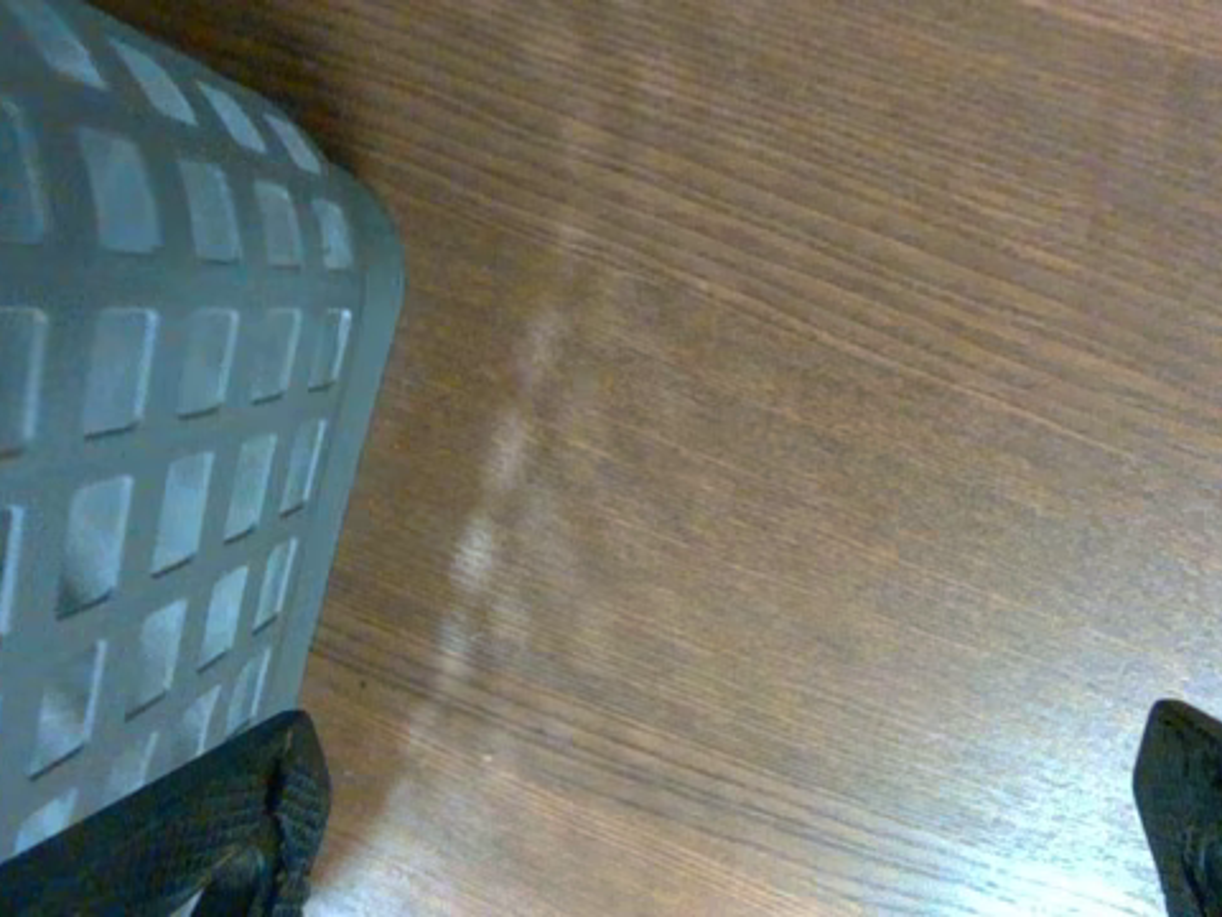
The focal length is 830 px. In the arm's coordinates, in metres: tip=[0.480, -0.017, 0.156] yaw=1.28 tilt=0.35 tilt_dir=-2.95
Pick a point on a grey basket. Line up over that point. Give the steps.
Grey basket: pixel (161, 258)
Spot straight below the gripper: (822, 496)
Error right in the image: about -0.116 m
Error up in the image: about 0.061 m
Image right, in the arm's axes = (cos(yaw), sin(yaw)) = (cos(1.28), sin(1.28)) = (0.287, 0.958)
Image up, in the arm's axes = (-sin(yaw), cos(yaw)) = (-0.958, 0.287)
Move = error right * image right + error up * image up = -0.116 * (0.287, 0.958) + 0.061 * (-0.958, 0.287) = (-0.092, -0.094) m
Target = tip + move = (0.480, -0.017) + (-0.092, -0.094) = (0.388, -0.111) m
Length of the move = sqrt((-0.092)^2 + (-0.094)^2) = 0.132 m
Lined up to begin with (within 0.02 m)? 0.132 >= 0.02, so no
